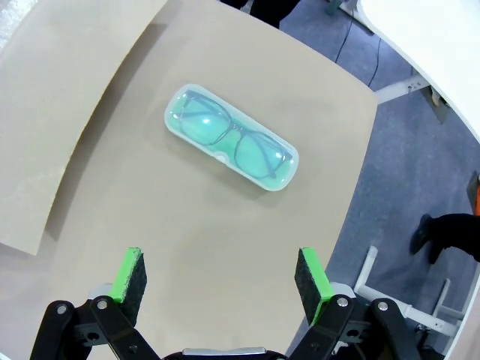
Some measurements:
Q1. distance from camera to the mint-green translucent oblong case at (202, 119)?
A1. 0.289 m.

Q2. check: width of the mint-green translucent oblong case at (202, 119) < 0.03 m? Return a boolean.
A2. False

